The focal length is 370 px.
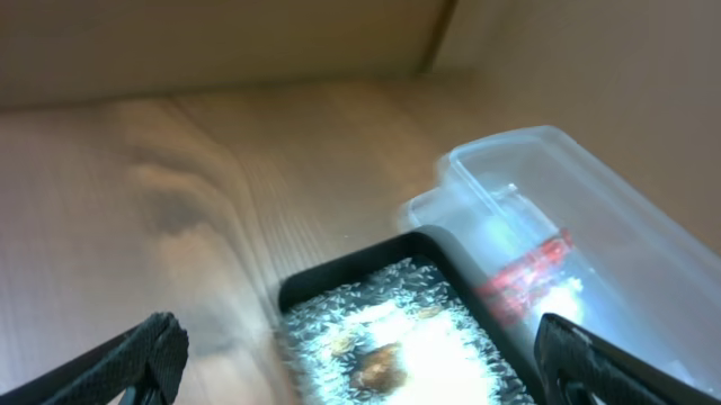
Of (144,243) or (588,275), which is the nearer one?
(144,243)

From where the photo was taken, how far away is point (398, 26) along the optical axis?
58.8cm

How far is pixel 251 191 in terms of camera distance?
39.1 cm

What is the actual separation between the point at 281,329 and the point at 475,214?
0.693 ft

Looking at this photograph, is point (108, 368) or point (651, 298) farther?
point (651, 298)

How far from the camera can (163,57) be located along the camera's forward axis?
0.429 meters

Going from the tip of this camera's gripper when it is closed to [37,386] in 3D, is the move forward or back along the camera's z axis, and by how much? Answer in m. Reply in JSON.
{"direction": "back", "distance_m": 0.036}

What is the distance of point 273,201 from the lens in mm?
390

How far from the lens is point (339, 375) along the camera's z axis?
0.944ft

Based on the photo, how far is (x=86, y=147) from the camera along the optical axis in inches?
14.76

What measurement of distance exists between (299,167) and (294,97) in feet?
0.468

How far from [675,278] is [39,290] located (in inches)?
22.47

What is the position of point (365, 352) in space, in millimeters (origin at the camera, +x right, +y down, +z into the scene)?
(3, 125, 304)

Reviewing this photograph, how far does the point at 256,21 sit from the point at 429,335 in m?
0.422

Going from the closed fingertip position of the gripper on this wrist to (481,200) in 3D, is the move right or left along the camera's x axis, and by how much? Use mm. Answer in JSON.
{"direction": "right", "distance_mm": 107}

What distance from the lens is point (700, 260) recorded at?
342 mm

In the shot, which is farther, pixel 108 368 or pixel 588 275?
pixel 588 275

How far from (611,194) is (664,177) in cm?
23.5

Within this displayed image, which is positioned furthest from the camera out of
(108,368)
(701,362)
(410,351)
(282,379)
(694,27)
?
(694,27)

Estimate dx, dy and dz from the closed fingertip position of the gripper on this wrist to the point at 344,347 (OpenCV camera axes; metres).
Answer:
(-0.014, 0.086, 0.208)

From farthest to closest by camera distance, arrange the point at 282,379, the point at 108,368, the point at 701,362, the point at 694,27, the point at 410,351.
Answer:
the point at 694,27 → the point at 701,362 → the point at 410,351 → the point at 282,379 → the point at 108,368

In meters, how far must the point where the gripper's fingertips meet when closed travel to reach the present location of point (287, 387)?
0.216

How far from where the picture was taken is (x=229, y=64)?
0.479m

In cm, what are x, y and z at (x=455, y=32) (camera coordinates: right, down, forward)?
(17.2, -31.4, 66.7)

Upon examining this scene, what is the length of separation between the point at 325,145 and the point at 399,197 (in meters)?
0.118

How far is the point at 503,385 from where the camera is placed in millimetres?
316

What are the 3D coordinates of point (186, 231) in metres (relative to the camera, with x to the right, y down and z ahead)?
(-0.164, 0.026, 0.342)
